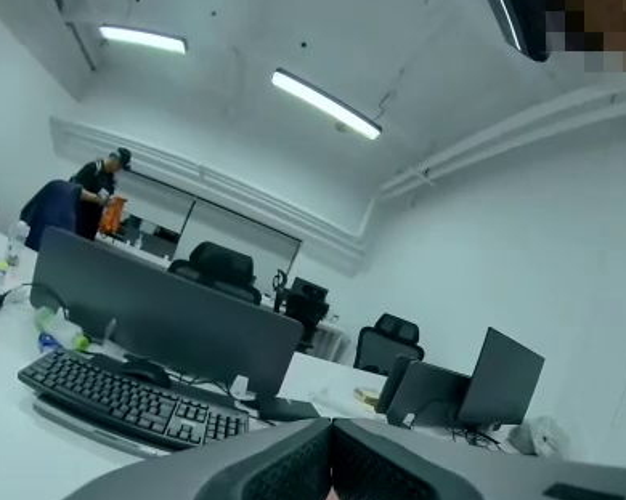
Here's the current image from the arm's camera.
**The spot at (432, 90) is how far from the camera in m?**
Around 2.17 metres.

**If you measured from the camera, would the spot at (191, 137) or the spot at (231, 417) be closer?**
The spot at (231, 417).

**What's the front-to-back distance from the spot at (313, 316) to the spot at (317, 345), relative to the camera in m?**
Around 0.67 metres.

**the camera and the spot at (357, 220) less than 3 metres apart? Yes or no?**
No.

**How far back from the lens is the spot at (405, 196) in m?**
Around 3.61 metres.

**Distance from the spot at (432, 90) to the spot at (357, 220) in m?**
Around 2.11 metres.

